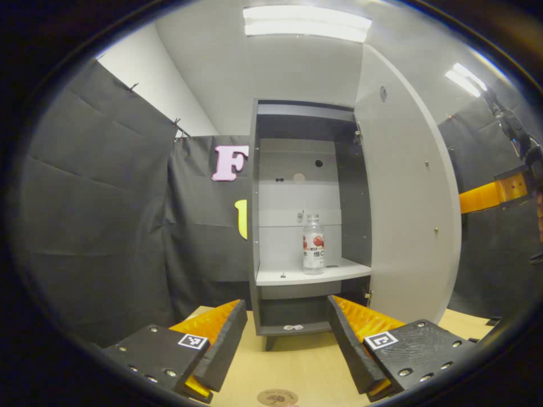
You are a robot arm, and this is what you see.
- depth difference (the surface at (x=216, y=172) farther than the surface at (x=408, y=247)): 1044 millimetres
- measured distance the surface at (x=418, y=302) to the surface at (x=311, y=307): 506 millimetres
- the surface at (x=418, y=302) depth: 225 millimetres
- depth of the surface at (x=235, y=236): 1193 millimetres
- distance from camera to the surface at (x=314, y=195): 807 millimetres
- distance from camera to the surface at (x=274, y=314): 586 millimetres
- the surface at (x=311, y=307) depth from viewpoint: 634 millimetres
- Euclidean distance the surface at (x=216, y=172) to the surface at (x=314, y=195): 868 millimetres
